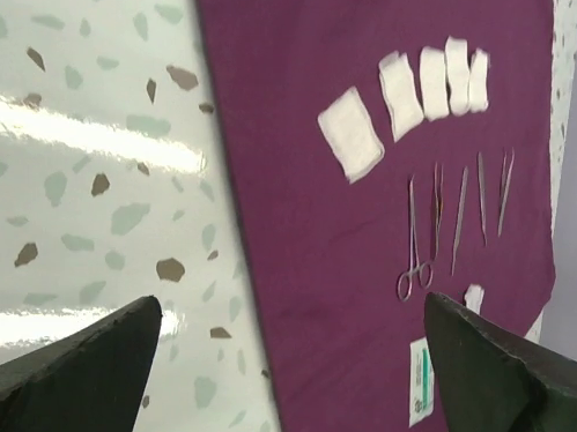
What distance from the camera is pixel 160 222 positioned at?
0.882 ft

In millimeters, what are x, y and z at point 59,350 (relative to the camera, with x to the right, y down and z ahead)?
(-49, 29, 99)

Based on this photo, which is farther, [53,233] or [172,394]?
[172,394]

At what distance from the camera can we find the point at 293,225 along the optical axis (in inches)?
13.16

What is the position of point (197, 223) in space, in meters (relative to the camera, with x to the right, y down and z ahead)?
(-0.057, 0.005, 0.285)

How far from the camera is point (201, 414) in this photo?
29.7cm

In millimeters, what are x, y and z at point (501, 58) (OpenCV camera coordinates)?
(266, -198, 548)

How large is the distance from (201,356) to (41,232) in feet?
0.409

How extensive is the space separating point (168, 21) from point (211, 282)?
0.521 ft

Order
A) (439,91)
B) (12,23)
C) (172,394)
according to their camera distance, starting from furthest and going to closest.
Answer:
(439,91)
(172,394)
(12,23)

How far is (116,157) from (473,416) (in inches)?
8.48

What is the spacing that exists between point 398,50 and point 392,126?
0.069 meters

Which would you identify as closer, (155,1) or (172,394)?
(155,1)

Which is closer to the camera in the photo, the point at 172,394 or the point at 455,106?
the point at 172,394

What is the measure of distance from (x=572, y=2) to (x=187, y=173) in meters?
0.776

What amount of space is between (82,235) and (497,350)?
213 millimetres

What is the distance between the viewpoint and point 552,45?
66.7 centimetres

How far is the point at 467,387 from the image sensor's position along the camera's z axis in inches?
4.16

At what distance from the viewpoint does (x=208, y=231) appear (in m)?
0.291

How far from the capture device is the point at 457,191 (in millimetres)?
501

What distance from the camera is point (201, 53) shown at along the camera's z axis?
10.94 inches

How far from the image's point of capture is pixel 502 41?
0.547 metres

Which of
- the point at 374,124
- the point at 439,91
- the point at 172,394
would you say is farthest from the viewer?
the point at 439,91
